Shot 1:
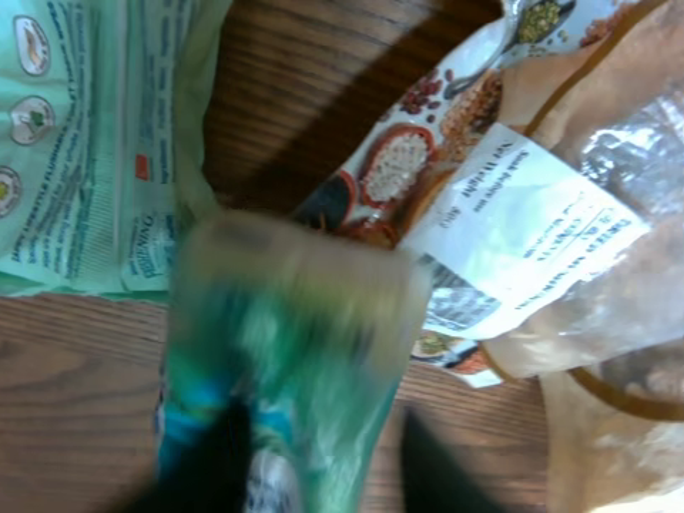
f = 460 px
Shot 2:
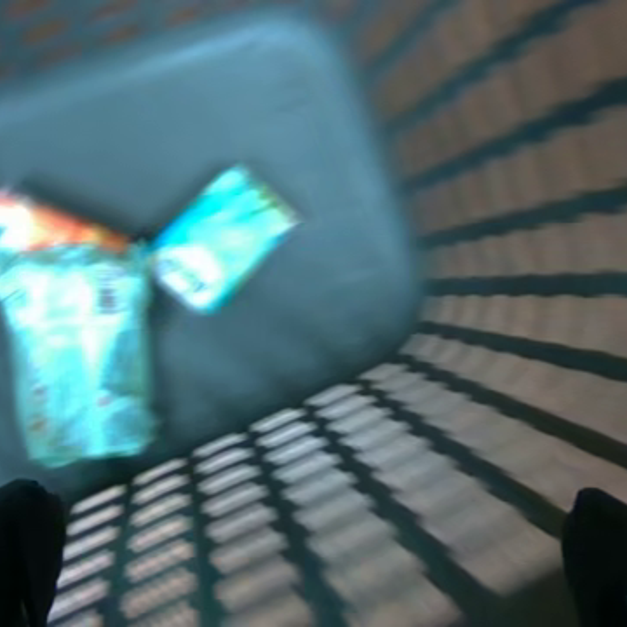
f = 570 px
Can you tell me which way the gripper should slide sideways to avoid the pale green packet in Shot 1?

right

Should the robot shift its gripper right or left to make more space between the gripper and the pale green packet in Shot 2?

right

